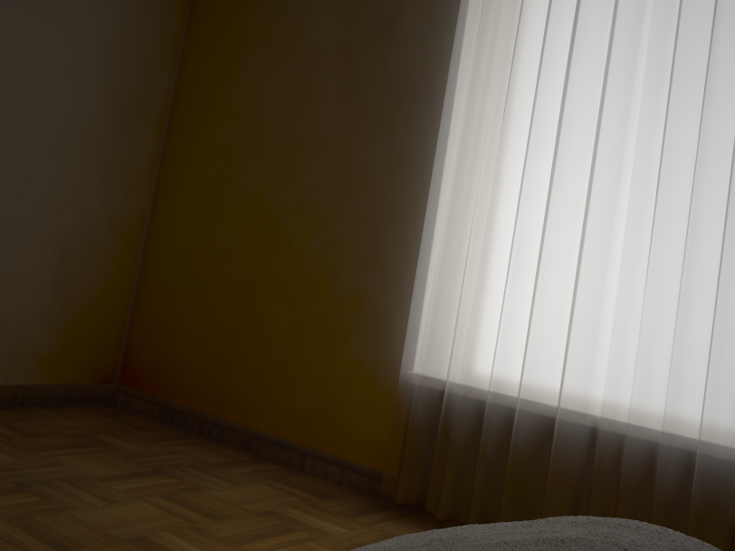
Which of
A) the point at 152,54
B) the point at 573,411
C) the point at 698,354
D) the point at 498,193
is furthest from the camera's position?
the point at 152,54

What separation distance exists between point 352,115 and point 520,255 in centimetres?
104

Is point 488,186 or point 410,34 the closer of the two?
point 488,186

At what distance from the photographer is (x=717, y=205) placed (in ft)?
7.73

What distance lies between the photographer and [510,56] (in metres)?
2.80

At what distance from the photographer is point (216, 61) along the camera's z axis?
12.7 ft

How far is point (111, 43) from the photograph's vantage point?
3.71 metres

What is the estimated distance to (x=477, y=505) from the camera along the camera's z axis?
2.69 metres

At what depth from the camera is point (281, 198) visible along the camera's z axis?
3501mm

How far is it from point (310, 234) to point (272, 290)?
1.00 ft

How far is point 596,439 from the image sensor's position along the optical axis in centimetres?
252

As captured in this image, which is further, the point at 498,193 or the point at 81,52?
the point at 81,52

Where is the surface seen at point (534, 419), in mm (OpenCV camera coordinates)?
(538, 460, 2625)

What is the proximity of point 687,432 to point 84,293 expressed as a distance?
2.70 metres

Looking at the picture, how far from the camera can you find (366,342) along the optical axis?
10.3 ft

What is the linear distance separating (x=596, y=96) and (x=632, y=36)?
0.72ft

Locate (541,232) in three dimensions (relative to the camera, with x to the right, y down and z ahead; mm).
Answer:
(588, -146, 2684)

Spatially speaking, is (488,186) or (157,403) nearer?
(488,186)

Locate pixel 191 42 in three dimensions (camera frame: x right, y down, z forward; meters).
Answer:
(-0.90, -1.18, 3.99)

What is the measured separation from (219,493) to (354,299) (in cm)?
88

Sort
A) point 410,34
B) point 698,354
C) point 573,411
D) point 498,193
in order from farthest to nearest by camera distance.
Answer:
1. point 410,34
2. point 498,193
3. point 573,411
4. point 698,354

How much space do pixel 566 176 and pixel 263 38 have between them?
5.73 feet

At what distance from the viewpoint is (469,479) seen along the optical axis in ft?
9.06
